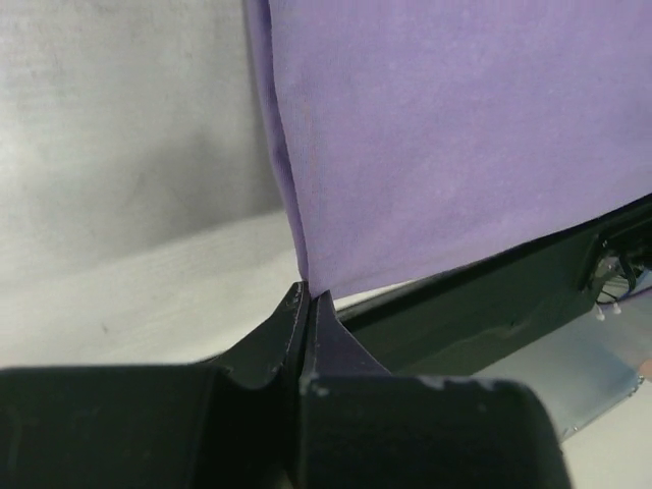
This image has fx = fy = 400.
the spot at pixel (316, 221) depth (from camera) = 7.1in
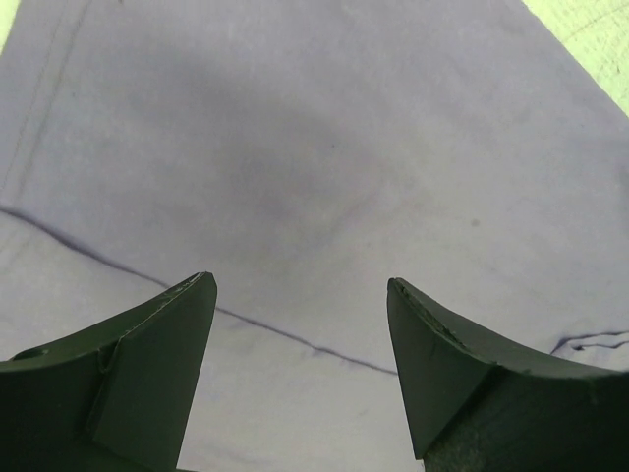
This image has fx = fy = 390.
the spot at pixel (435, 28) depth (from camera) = 7.9in
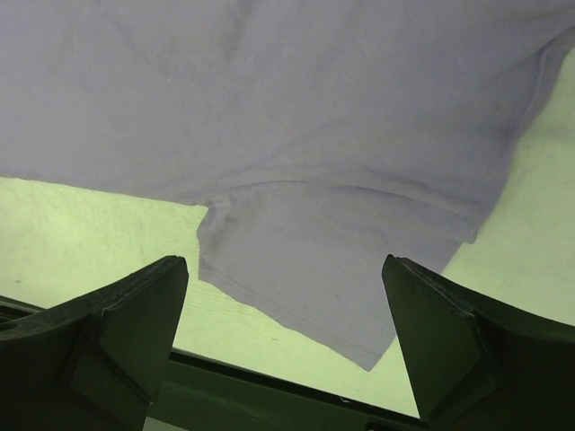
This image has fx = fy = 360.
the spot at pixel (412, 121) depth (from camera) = 9.0in
